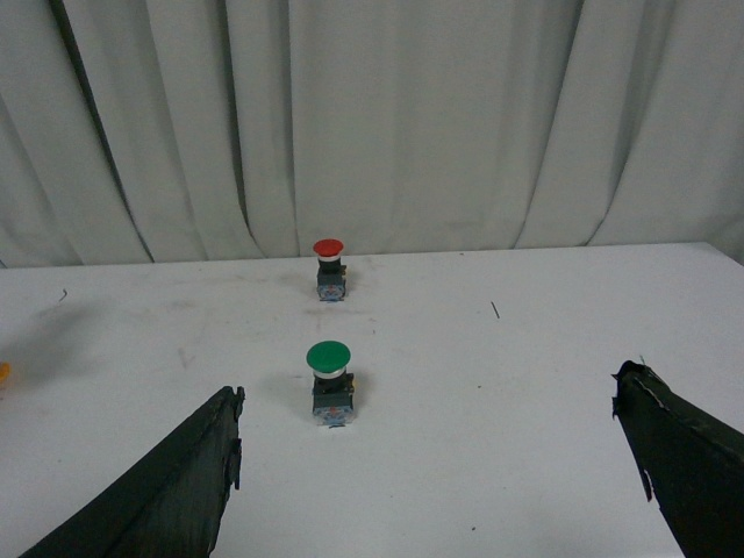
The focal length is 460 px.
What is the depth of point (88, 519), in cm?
6.3
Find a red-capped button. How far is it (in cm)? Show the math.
Pixel: (329, 247)
Edges: (313, 248), (342, 248)
Apparent size = 342 - 313 = 29 px
Actual size ≈ 3.6 cm
Distance = focal length × actual size / apparent size = 460 × 3.6 / 29 = 57.1 cm
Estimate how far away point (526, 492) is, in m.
0.367
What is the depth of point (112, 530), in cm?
6.1
